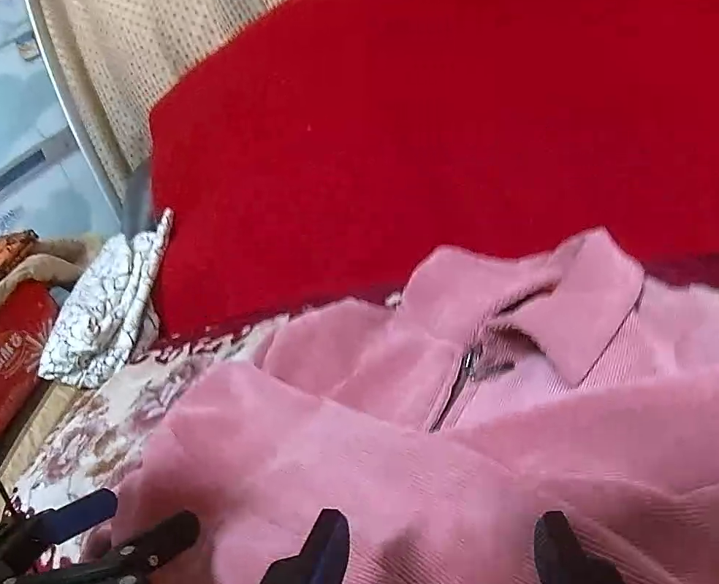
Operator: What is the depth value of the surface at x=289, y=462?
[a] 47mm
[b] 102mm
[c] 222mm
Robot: c
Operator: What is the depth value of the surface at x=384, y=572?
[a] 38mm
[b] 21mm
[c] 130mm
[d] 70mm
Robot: c
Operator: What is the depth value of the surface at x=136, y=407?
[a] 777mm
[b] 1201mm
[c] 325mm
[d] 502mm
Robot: d
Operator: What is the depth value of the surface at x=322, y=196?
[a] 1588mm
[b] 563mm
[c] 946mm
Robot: b
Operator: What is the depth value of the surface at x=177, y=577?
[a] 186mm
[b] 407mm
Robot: a
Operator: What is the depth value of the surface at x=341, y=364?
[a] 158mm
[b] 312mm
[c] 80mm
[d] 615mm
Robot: b
